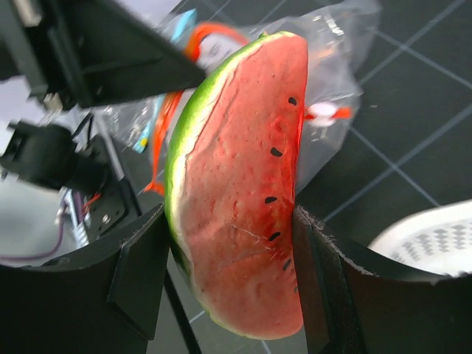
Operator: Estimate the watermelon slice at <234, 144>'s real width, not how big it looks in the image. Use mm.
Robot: 57
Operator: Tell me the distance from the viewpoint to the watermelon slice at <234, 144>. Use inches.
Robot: 4.6
